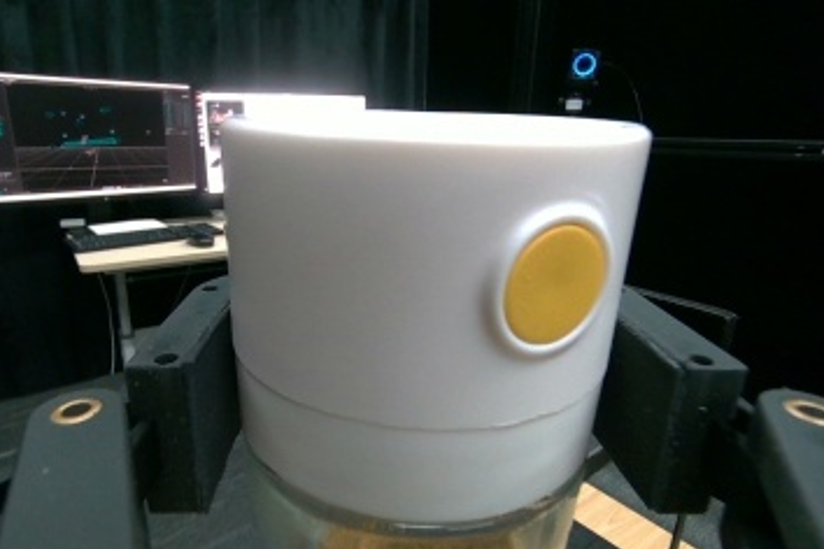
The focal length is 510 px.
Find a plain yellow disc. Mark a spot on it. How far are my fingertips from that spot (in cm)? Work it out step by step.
Where the fingertips would meet: pixel (399, 313), depth ≈ 11.4 cm
Plain yellow disc: pixel (555, 282), depth ≈ 6.1 cm
Ahead = object depth − fingertip depth = 6.1 − 11.4 = -5.3 cm
Right of the fingertips ≈ 1.5 cm
Down from the fingertips ≈ -0.7 cm
Total distance = √(ahead² + right² + down²) = √((-5.3)² + 1.5² + (-0.7)²) = 5.6 cm
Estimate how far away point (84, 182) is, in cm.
156.0
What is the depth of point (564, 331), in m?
0.065
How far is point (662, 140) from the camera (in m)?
1.112
